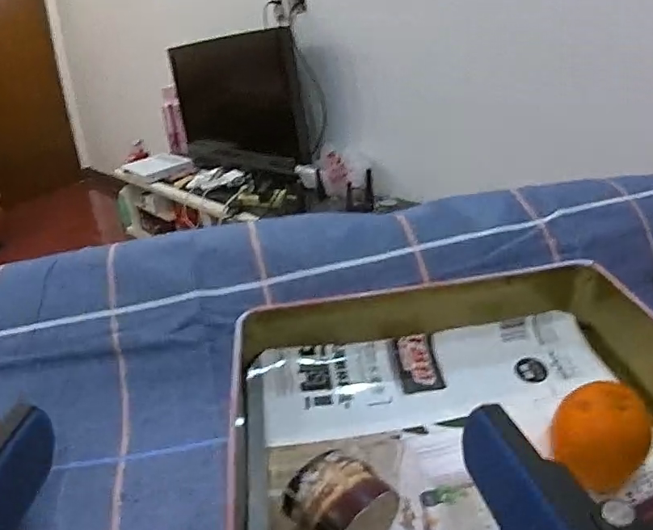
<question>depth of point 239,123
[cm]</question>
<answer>Roughly 172.3 centimeters from the viewpoint.</answer>
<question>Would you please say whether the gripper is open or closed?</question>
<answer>The gripper is open, with its two fingers spread apart.</answer>
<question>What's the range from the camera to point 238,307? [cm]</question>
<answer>About 27.4 centimeters from the camera.</answer>
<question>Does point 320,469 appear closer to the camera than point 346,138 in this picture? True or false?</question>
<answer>true</answer>
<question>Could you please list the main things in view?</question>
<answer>Television, cluttered stand, blue checked cloth, tin tray, newspaper, orange, brown round object, gripper fingers, door</answer>
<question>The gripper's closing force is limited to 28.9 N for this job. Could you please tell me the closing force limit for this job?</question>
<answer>The closing force limit is 28.9 N.</answer>
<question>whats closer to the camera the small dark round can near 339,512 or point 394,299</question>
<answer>Pretty sure it's the small dark round can near 339,512.</answer>
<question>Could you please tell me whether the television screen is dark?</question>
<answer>Yes, the television screen is dark.</answer>
